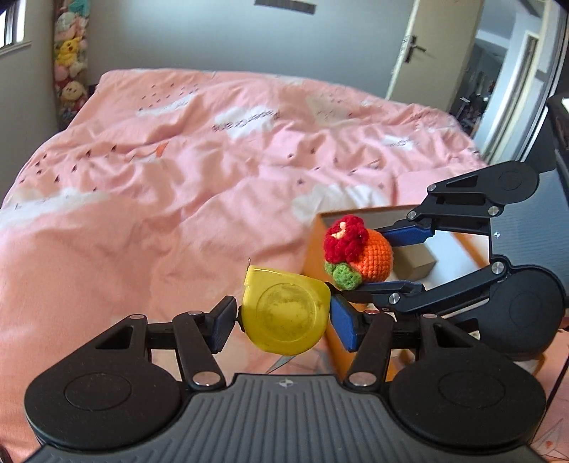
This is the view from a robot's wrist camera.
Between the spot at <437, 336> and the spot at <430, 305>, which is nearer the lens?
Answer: The spot at <437, 336>.
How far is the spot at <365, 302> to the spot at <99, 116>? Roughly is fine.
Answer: 834 mm.
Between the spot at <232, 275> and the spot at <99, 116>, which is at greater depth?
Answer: The spot at <99, 116>.
